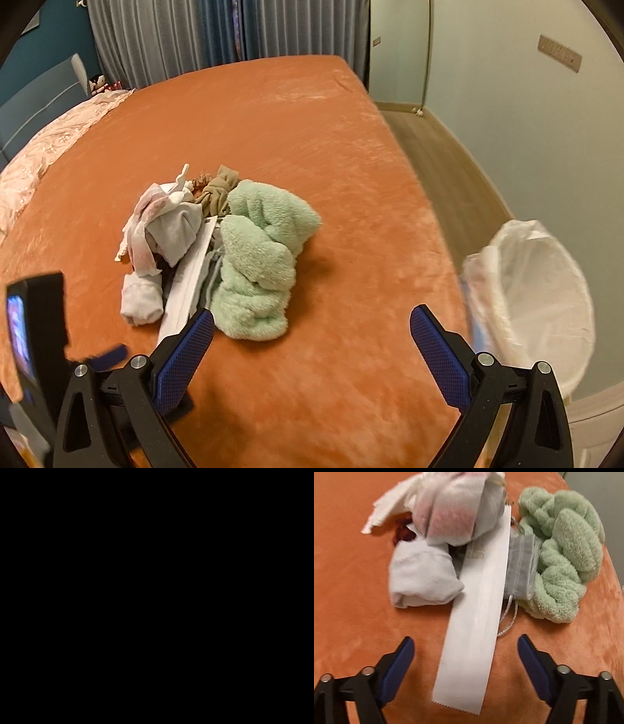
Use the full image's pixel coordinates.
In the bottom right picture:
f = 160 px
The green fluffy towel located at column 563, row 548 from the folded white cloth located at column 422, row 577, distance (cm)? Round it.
12 cm.
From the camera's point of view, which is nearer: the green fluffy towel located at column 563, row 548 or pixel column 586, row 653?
The green fluffy towel located at column 563, row 548.
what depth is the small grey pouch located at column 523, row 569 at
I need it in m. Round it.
0.14 m.
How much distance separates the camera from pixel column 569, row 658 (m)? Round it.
0.14 m.
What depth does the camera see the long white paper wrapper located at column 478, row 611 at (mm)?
131 mm.
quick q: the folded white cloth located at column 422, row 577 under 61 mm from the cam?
No.
